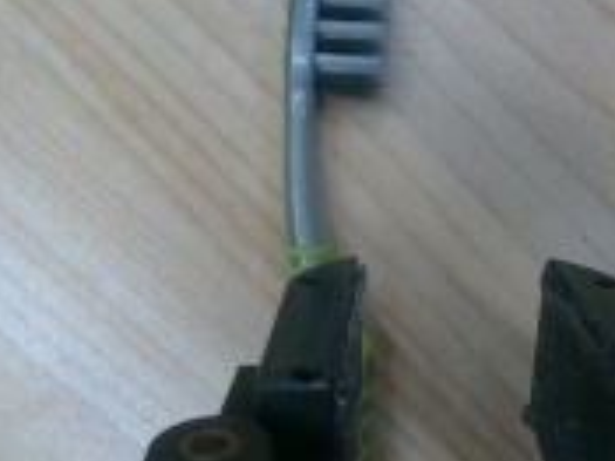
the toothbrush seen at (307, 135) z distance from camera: 0.134 metres.
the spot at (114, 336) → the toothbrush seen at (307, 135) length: 0.050 metres.
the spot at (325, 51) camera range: 0.135 metres.
